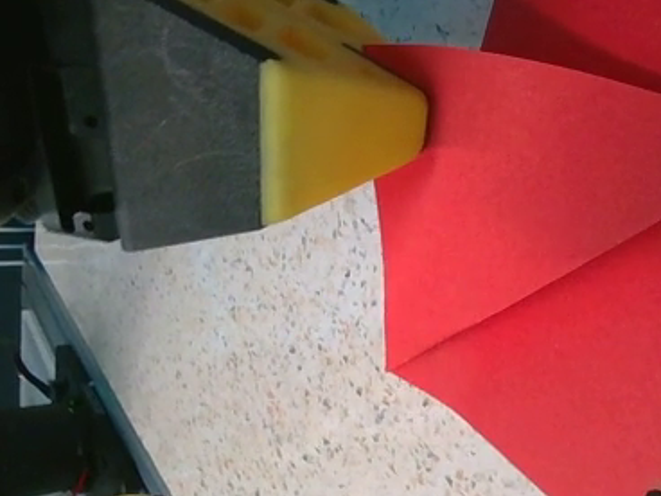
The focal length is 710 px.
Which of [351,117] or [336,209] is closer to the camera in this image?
[351,117]

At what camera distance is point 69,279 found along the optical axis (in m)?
0.596

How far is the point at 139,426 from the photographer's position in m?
0.435

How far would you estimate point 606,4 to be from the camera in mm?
143

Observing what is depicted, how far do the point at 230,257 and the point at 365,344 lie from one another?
0.354 ft

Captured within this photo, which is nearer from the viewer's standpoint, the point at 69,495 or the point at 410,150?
the point at 410,150

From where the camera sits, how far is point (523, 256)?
5.86 inches

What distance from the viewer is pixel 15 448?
46.6cm

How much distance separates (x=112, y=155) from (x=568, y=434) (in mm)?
114

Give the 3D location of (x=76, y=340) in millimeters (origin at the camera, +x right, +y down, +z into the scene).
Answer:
(-200, 74, 575)

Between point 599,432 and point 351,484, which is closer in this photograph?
point 599,432

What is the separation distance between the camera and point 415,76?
149 mm

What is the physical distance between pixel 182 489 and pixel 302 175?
28.1 cm

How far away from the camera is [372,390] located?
221mm

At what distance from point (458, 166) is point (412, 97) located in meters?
0.019

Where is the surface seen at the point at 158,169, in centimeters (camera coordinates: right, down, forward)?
(-3.3, -1.5, 14.3)

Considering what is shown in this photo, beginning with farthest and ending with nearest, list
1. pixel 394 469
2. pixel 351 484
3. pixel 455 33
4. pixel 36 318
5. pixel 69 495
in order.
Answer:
1. pixel 36 318
2. pixel 69 495
3. pixel 351 484
4. pixel 394 469
5. pixel 455 33

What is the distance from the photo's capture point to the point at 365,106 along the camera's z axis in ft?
0.457

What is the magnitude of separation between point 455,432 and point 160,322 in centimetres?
24.3

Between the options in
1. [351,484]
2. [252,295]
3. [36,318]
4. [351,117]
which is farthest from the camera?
[36,318]

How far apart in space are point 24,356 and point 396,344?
0.678 meters

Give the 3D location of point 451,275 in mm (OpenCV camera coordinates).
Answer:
(30, 7, 170)

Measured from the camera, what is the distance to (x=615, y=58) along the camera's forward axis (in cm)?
14.1
